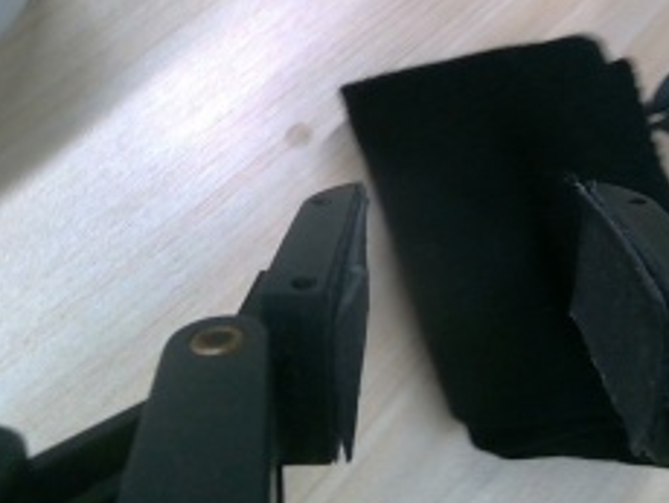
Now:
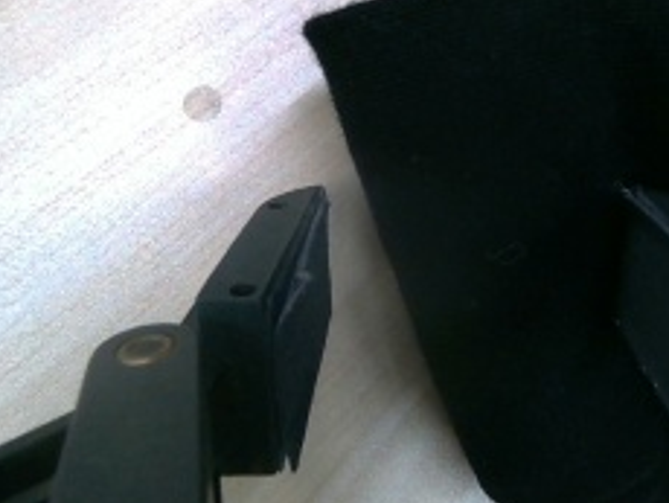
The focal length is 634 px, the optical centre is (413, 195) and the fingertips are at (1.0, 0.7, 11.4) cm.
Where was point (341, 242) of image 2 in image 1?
[374, 240]
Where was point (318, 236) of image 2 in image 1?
[362, 232]
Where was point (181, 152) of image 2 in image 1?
[285, 169]
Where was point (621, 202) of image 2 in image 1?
[576, 196]
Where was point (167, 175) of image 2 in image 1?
[276, 185]
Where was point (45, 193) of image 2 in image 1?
[197, 196]
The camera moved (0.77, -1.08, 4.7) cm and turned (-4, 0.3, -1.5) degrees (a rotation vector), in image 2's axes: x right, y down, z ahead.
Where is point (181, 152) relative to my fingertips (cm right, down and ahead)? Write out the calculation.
Match in image 1: (285, 169)
Lens distortion: small
With the camera's turn undone = (285, 169) rotated by (4, -0.3, 1.5) degrees = (282, 121)
Disparity in x = 282 - 181 = 101 px
Pixels from centre = 282 - 413 = -131 px
Depth = (focal length · move right - pixels from centre · move ahead) / disparity = (634 · 0.77 - (-131) · 4.7) / 101 = (488.18 - (-615.7)) / 101 = 1103.88 / 101 = 10.9 cm
Right of the camera = (x - centre x) · depth / focal length = (181 - 413) · 10.9 / 634 = -4.0 cm
Down from the camera = (y - centre y) · depth / focal length = (152 - 195) · 10.9 / 634 = -0.7 cm
Offset = (right, down, depth) - fingertips = (-4.0, -0.7, 10.9) - (1.0, 0.7, 11.4) = (-5.0, -1.4, -0.5) cm
Between the fingers? maybe
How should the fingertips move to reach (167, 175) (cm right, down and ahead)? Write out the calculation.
Match in image 1: (276, 185)
Lens distortion: small
With the camera's turn undone = (276, 185) rotated by (4, -0.3, 1.5) degrees = (273, 137)
Disparity in x = 273 - 167 = 106 px
Pixels from centre = 273 - 413 = -140 px
Depth = (focal length · move right - pixels from centre · move ahead) / disparity = (634 · 0.77 - (-140) · 4.7) / 106 = (488.18 - (-658)) / 106 = 1146.18 / 106 = 10.8 cm
Right of the camera = (x - centre x) · depth / focal length = (167 - 413) · 10.8 / 634 = -4.2 cm
Down from the camera = (y - centre y) · depth / focal length = (175 - 195) · 10.8 / 634 = -0.3 cm
Offset = (right, down, depth) - fingertips = (-4.2, -0.3, 10.8) - (1.0, 0.7, 11.4) = (-5.2, -1.0, -0.6) cm
Between the fingers? no
